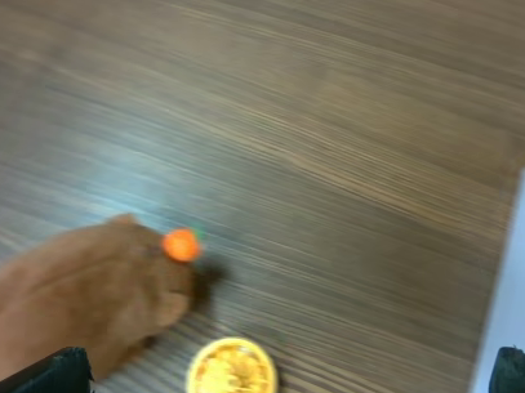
- end effector approach distance the yellow disc: 108 mm
- Vertical direction from the gripper's centerline to the yellow disc in wrist view: down
- end effector lateral offset to the yellow disc: 36 mm left
